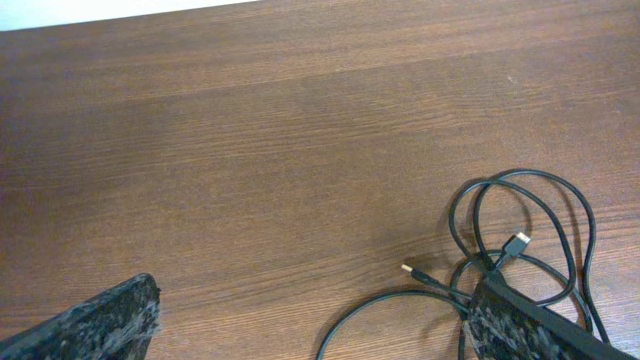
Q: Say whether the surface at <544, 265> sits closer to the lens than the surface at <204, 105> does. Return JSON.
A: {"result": true}
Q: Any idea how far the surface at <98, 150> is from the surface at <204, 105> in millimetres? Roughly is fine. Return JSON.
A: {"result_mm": 141}
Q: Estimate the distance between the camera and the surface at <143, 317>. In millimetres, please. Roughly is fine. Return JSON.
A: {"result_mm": 87}
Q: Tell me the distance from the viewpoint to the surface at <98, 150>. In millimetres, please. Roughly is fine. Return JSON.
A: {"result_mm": 403}
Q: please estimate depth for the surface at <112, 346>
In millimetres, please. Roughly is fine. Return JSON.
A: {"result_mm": 76}
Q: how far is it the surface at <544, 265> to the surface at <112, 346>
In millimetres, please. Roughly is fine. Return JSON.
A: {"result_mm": 414}
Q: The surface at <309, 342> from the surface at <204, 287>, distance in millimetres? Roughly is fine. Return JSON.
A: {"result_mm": 126}
